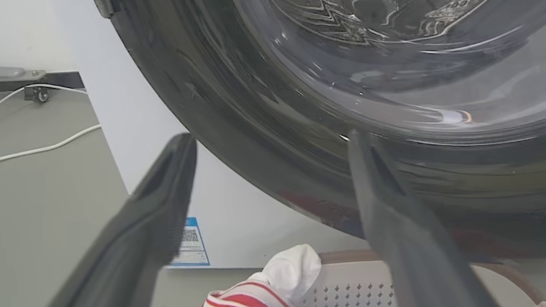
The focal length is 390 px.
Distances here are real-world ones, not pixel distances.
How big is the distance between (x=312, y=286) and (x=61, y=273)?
41.9 centimetres

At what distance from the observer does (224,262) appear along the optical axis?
22.14 inches

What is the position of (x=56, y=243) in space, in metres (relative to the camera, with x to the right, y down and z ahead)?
(-0.372, 0.153, 0.687)

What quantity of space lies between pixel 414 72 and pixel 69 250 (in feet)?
2.030

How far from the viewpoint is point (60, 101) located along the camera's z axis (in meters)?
1.043

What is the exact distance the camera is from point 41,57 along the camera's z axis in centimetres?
103.5

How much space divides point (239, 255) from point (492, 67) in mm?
392

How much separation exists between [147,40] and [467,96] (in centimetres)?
30.3

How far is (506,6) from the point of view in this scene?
335 millimetres

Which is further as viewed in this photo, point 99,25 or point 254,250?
point 254,250

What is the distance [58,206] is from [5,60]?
0.561m

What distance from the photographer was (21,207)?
762mm

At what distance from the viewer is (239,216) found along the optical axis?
0.494 metres

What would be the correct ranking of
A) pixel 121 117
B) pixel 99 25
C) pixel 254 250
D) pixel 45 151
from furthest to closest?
1. pixel 45 151
2. pixel 254 250
3. pixel 121 117
4. pixel 99 25

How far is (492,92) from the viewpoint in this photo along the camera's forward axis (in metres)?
0.366

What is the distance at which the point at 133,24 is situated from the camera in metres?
0.299

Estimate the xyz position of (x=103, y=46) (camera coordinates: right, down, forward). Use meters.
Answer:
(-0.155, -0.097, 0.348)

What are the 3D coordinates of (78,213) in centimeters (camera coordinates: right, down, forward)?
(-36.0, 11.0, 73.4)

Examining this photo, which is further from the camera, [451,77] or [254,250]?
[254,250]

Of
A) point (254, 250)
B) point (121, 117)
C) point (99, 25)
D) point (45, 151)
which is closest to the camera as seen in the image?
point (99, 25)

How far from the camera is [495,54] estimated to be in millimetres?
350

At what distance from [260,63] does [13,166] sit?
76.6 centimetres

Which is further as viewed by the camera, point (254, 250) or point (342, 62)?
point (254, 250)
